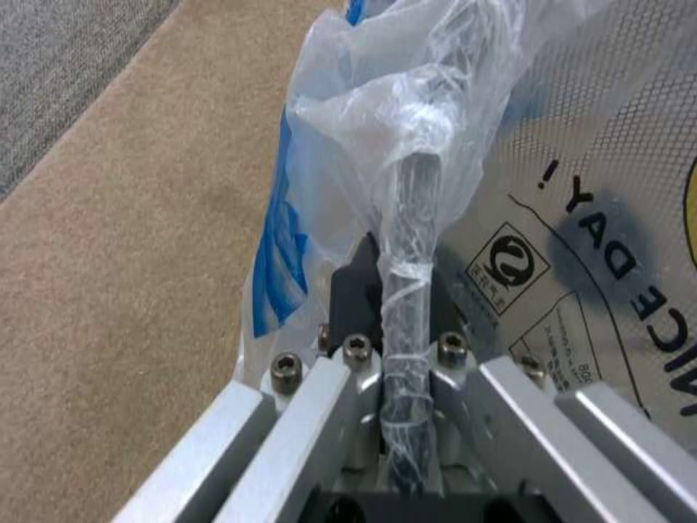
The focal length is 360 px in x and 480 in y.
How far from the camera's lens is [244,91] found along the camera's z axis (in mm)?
429

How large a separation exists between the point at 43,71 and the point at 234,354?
358 mm

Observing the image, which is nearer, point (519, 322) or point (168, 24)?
point (519, 322)

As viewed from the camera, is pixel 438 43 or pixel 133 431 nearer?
pixel 438 43

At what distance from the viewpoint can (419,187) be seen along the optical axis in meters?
0.101

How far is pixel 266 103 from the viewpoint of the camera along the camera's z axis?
0.426m

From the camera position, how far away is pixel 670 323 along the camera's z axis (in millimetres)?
204

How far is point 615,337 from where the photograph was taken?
0.767ft

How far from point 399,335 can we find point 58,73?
1.717 ft

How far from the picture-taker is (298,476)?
0.064 metres

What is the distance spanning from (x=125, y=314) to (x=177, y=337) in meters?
0.055

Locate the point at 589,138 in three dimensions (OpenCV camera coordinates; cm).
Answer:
(13.5, -5.3, 19.9)

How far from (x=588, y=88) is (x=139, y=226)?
397mm

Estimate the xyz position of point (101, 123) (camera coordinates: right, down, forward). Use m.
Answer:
(-0.285, -0.121, 0.403)

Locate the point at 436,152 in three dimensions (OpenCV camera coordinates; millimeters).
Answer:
(25, -24, 103)

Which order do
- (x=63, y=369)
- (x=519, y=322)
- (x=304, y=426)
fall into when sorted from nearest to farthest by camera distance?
(x=304, y=426), (x=519, y=322), (x=63, y=369)

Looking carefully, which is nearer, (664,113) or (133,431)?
(664,113)

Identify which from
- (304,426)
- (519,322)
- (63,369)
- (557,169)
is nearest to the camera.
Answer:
(304,426)

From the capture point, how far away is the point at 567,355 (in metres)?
0.265

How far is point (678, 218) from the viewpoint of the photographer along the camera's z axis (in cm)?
18.4

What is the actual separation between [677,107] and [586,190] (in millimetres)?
54

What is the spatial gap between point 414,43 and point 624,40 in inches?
4.78

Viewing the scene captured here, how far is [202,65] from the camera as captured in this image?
0.435m
